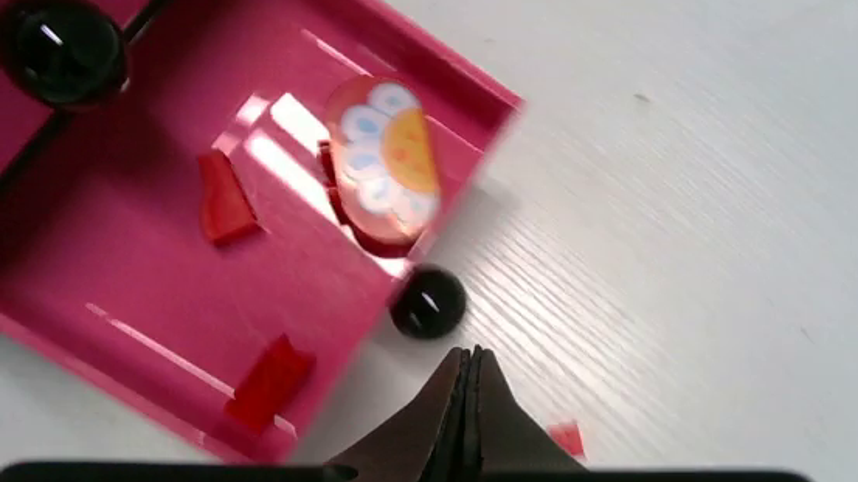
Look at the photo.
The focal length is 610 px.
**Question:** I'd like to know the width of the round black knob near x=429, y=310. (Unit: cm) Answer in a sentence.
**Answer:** The round black knob near x=429, y=310 has a width of 2.5 cm.

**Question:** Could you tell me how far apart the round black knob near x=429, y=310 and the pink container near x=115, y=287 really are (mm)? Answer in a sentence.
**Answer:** The Euclidean distance from the round black knob near x=429, y=310 to the pink container near x=115, y=287 measures 124 mm.

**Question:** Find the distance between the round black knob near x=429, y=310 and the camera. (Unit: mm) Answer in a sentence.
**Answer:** Relative to the camera, the round black knob near x=429, y=310 sits at a depth of 230 mm.

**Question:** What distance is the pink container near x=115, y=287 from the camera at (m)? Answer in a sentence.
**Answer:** The pink container near x=115, y=287 appears at a camera distance of 0.236 m.

